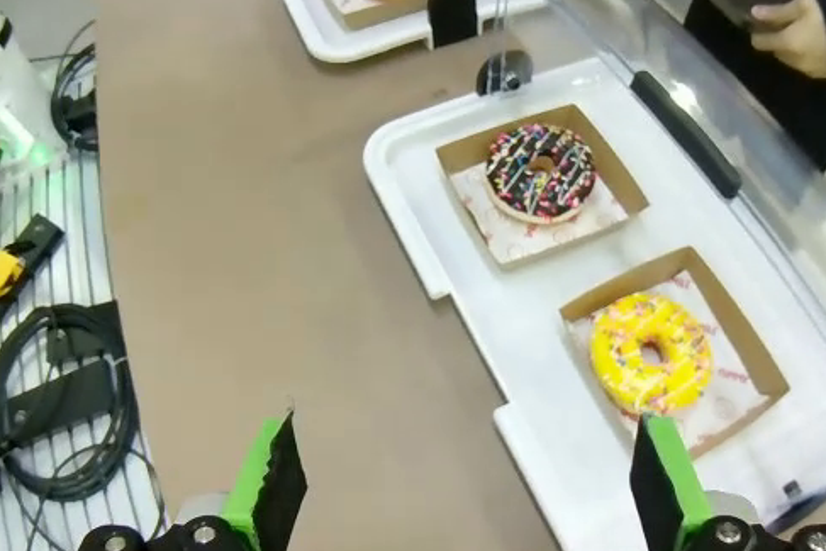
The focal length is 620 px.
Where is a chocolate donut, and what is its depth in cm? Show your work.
Pixel: (541, 170)
Endpoints: (485, 173), (596, 173)
Size in the image = 596 - 485 = 111 px
Real size ≈ 9.2 cm
Distance from the camera = focal length * real size / size in the image = 620 * 9.2 / 111 = 51.4 cm
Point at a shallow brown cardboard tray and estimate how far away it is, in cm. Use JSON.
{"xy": [662, 268], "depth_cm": 47.0}
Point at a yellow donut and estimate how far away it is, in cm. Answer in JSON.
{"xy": [643, 319], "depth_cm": 43.3}
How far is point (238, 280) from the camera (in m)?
0.501
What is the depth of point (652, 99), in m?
0.330
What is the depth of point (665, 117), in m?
0.325
